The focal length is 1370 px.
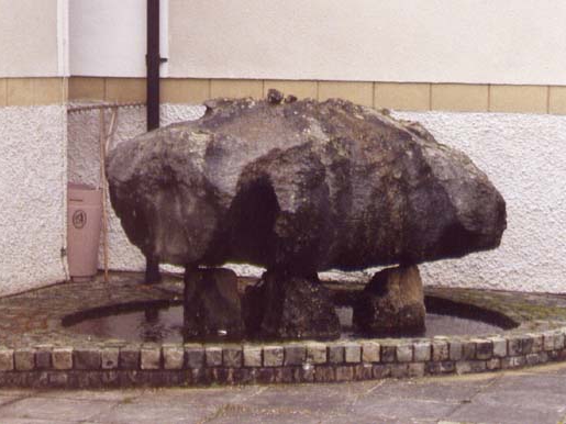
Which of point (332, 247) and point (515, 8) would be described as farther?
point (515, 8)

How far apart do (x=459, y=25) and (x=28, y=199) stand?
3751mm

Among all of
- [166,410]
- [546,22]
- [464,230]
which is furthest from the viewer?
[546,22]

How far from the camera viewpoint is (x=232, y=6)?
1155cm

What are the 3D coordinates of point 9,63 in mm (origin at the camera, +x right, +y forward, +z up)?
(-2146, 10791, 1168)

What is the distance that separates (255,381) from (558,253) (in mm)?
3655

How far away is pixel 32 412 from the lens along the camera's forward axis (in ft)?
24.9

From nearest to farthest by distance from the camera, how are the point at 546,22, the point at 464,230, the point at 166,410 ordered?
the point at 166,410 → the point at 464,230 → the point at 546,22

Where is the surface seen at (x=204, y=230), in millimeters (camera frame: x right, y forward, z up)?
(-476, 8385, -111)

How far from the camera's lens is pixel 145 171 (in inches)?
334

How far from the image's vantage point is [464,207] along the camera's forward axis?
9.08 meters

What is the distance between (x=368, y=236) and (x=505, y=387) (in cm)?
133

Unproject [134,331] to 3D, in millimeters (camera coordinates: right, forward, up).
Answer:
(-994, 9215, -799)

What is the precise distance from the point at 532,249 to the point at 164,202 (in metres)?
3.72

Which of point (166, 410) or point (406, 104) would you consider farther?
point (406, 104)

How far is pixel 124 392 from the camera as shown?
317 inches

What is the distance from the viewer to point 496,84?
1098 centimetres

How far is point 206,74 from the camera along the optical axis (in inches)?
461

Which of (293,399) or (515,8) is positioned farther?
(515,8)

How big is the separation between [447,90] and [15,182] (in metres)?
3.54

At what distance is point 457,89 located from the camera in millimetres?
11095

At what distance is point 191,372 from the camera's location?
8.17 meters

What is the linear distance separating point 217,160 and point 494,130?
3.39 m
